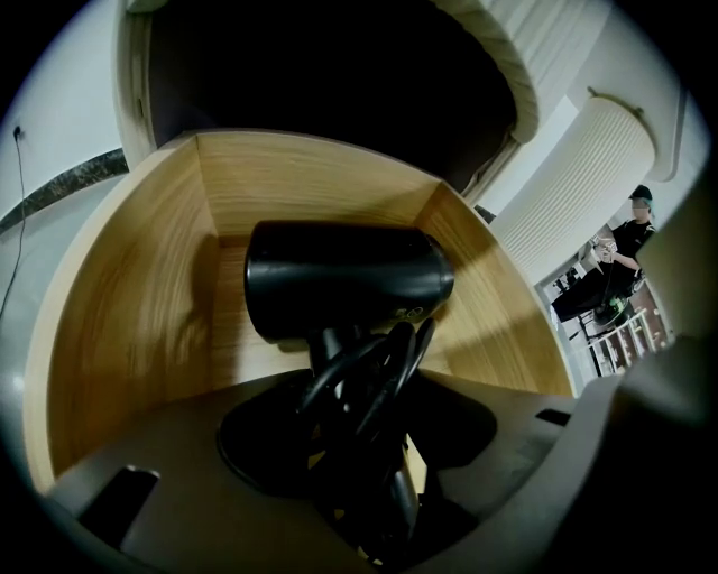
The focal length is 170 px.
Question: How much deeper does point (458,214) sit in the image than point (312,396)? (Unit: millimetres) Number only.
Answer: 53

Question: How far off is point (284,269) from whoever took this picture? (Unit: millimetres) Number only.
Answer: 75

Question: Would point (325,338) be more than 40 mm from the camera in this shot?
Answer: Yes

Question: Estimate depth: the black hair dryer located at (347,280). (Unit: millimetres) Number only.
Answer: 83

